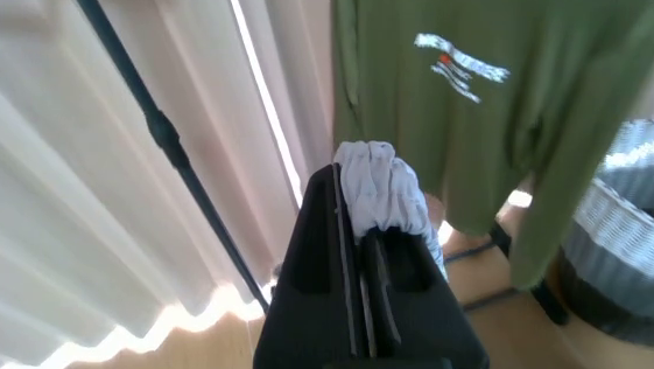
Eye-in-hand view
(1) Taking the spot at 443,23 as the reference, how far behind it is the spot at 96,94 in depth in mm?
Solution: 100
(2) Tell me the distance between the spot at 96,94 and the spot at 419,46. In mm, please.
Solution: 481
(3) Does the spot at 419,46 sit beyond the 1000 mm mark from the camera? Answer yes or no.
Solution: No
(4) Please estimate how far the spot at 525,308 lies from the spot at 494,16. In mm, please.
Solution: 934
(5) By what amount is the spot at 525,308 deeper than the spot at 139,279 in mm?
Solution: 156
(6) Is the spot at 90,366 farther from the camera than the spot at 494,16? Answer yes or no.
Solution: Yes
